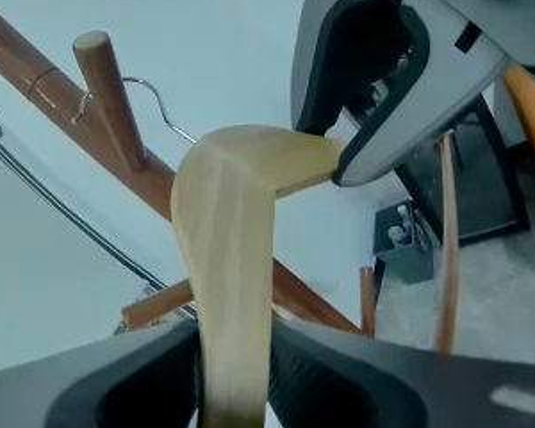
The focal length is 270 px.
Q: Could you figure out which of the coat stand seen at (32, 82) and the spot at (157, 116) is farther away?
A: The spot at (157, 116)
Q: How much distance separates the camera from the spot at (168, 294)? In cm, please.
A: 17.0cm
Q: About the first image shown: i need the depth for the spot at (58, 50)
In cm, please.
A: 60.2cm
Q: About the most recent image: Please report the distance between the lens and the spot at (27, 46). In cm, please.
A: 12.1cm
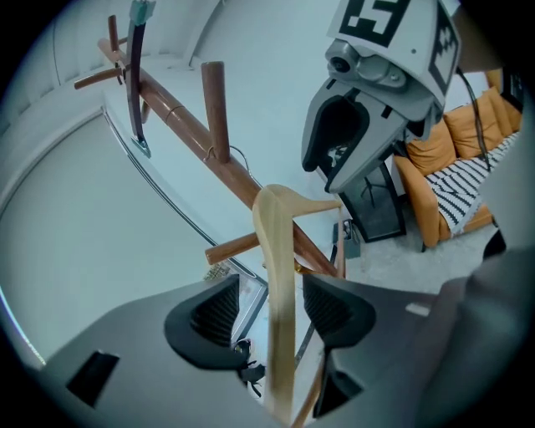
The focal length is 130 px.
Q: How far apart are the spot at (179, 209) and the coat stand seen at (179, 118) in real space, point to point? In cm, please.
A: 75.0cm
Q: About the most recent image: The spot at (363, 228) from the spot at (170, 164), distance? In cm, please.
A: 155.7cm
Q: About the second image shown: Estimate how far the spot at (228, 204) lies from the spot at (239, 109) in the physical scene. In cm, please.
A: 103.4cm
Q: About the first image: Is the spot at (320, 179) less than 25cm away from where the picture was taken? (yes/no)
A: Yes
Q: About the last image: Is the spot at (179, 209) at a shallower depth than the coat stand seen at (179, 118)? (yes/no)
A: No
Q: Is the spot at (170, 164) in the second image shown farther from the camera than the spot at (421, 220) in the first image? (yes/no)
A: No
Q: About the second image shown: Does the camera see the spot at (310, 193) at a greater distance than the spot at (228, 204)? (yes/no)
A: Yes
